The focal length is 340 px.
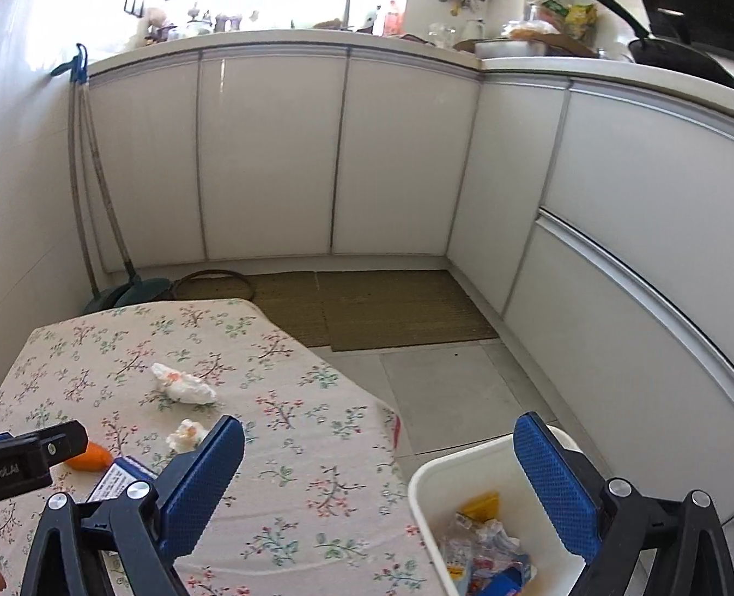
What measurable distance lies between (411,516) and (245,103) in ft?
3.10

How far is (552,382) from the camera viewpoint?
2.121 ft

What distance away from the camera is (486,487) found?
15.11 inches

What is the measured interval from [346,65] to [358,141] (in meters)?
0.23

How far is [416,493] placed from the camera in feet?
0.90

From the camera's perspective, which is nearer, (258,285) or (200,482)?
(200,482)

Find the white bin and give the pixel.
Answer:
(429,487)

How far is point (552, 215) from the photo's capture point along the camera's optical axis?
0.64 metres

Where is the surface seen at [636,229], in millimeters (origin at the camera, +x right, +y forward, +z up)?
(451, 424, 128)

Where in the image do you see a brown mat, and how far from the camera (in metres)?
(380, 309), 0.978 metres

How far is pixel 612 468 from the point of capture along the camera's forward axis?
44.5 centimetres

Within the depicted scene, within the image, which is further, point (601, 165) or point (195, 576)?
point (601, 165)

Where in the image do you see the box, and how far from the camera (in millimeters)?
(116, 480), 216 millimeters

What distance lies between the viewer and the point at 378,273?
116.0cm

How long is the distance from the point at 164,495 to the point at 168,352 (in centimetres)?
38.9

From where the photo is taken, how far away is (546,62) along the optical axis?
1.748 feet

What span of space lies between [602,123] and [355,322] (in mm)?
779

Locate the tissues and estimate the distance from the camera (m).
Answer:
[185,383], 0.319 m

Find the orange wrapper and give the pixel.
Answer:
(90,456)

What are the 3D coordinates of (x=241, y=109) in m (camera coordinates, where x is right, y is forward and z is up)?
(-0.336, 0.753, 0.510)

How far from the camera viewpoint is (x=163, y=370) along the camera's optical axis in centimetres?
32.4

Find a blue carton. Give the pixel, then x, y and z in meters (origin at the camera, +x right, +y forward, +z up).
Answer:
(498, 591), at (0.173, 0.292, -0.386)

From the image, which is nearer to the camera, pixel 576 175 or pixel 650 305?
pixel 650 305
